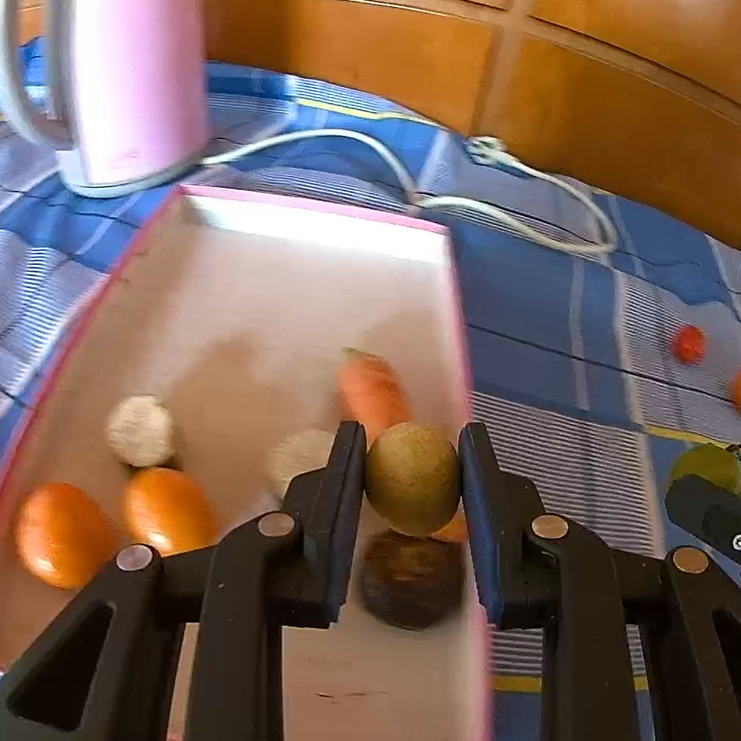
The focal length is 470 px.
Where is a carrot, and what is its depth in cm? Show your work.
Location: (373, 398)
Edge pixels: (343, 405), (395, 374)
Size in pixels = sqrt((395 - 343)^2 + (405 - 374)^2) = 61 px
Actual size: about 2.7 cm
Depth = focal length * actual size / size in pixels = 470 * 2.7 / 61 = 20.8 cm
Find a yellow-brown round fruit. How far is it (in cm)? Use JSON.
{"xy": [411, 464], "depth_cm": 10.9}
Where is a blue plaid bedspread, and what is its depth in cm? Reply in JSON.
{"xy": [572, 343], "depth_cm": 30.4}
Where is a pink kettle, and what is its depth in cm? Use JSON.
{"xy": [127, 122], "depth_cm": 28.5}
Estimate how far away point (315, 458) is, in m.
0.172
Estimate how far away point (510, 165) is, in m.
0.471
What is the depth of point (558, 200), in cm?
43.0
